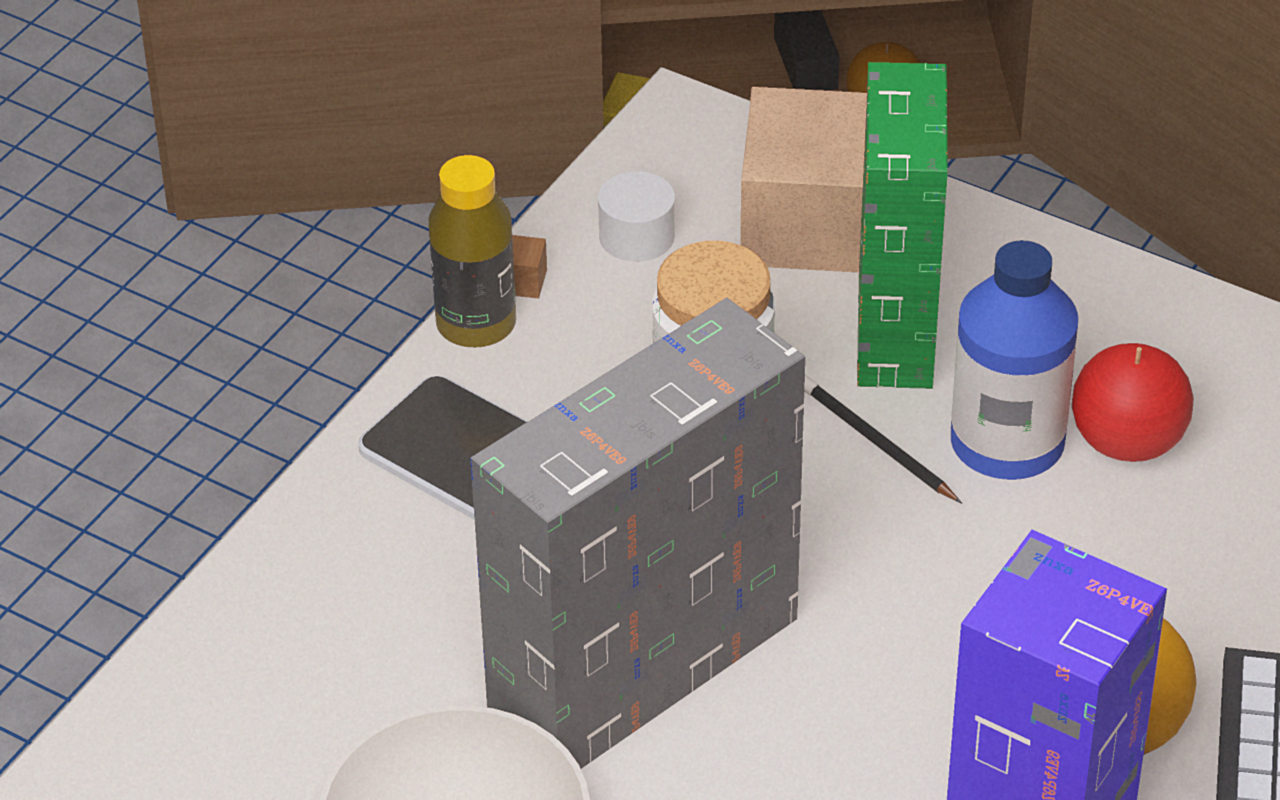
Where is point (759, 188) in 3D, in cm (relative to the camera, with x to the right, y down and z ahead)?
(6.8, -12.0, 197.7)

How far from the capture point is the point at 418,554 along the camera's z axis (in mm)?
1866

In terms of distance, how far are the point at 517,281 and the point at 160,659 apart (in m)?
0.326

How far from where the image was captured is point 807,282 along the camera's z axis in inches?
79.21

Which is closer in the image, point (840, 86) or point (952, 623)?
point (952, 623)

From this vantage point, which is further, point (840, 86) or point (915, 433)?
point (840, 86)

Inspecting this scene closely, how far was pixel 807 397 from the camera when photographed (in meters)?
1.946

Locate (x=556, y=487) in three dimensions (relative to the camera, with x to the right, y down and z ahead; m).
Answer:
(-0.039, 0.041, 1.632)

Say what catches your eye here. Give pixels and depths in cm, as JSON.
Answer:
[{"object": "box", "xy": [642, 531], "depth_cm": 167.8}, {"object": "pencil", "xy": [878, 439], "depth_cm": 191.3}]

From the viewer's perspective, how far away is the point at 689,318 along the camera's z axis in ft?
6.018

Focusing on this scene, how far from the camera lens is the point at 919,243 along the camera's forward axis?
6.139 feet

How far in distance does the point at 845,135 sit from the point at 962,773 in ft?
1.571

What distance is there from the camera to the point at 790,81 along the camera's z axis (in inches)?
139.80

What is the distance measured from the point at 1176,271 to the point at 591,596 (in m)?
0.503

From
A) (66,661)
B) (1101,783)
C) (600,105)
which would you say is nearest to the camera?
(1101,783)

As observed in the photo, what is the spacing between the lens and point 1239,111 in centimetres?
321.1

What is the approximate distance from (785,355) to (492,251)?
11.36 inches

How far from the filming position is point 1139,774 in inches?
66.49
